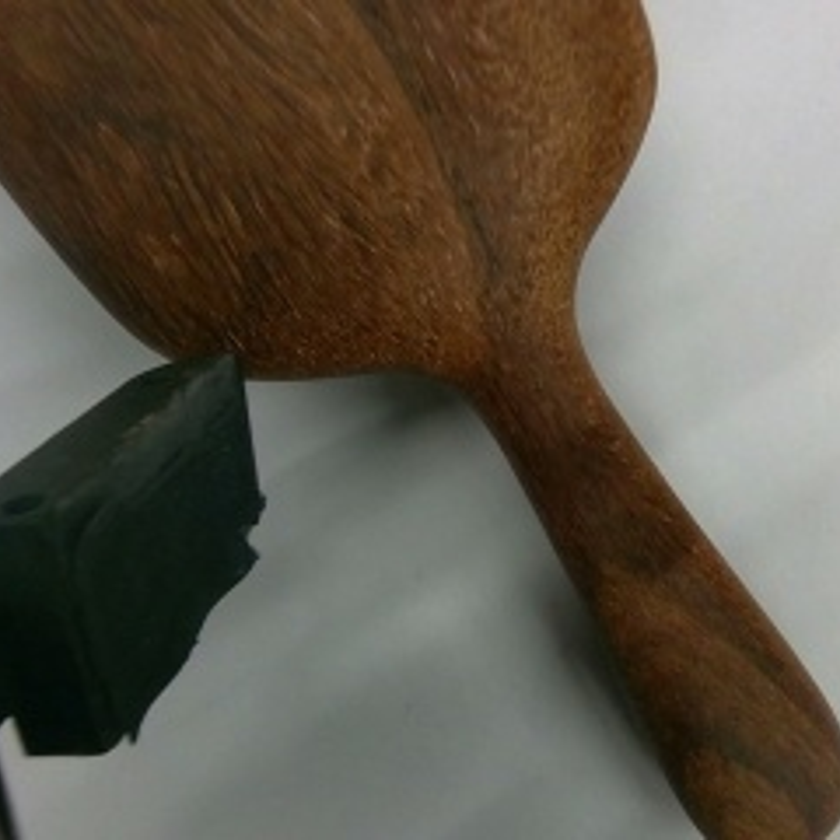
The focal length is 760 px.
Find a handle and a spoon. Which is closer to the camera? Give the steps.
Handle: pixel (726, 698), depth ~ 9.9 cm
Spoon: pixel (313, 176), depth ~ 7.8 cm
Compare the depths: 7.8 < 9.9
Closer to the camera: spoon
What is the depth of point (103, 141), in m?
0.07
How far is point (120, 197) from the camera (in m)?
0.07
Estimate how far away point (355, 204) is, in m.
0.08
